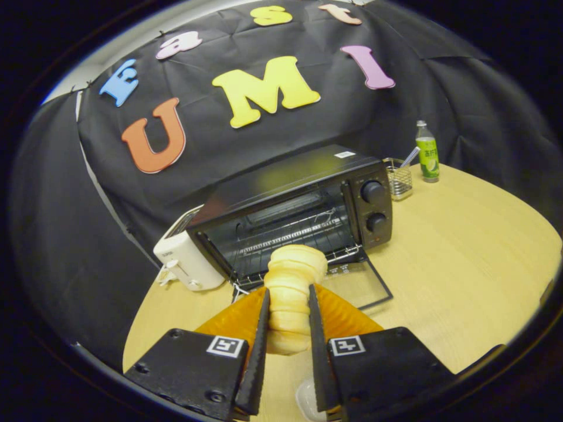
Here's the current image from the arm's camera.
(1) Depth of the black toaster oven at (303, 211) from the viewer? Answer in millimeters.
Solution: 477mm
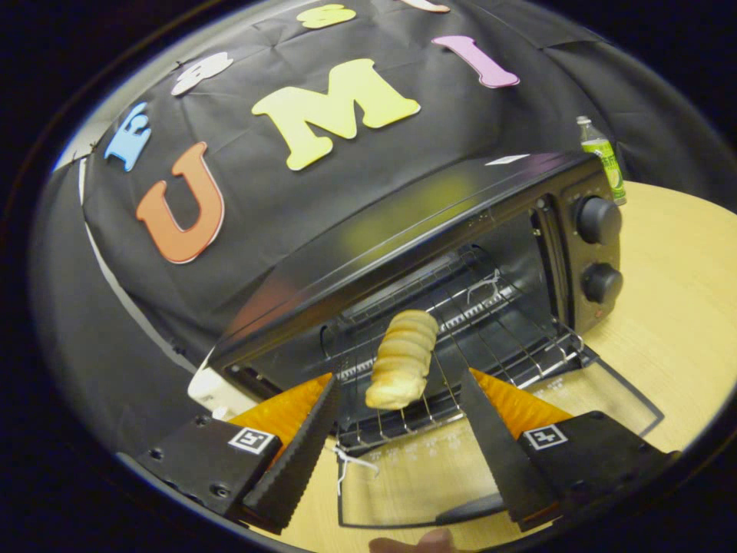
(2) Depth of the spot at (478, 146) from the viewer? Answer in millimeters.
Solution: 483mm
